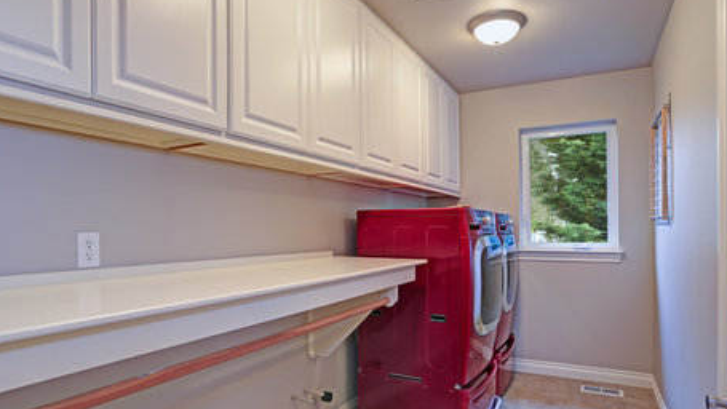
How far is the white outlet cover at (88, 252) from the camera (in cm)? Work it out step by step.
Opposite edges: (88, 231), (88, 268)
True size ≈ 11.0 cm
Size in pixels = 268 - 231 = 37 px
Focal length ≈ 430 px
Distance = focal length × true size / size in pixels = 430 × 11.0 / 37 = 127.8 cm
